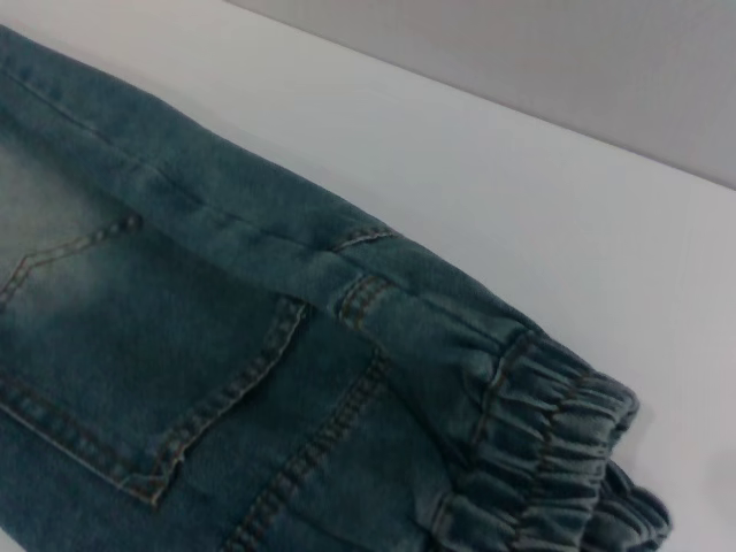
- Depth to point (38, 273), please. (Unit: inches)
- Approx. 13.2 in.
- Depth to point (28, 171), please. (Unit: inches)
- Approx. 14.6 in.
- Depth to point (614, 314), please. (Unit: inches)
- Approx. 12.2 in.
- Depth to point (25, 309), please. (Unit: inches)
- Approx. 12.8 in.
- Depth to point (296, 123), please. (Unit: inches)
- Approx. 15.2 in.
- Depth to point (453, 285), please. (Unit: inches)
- Approx. 11.9 in.
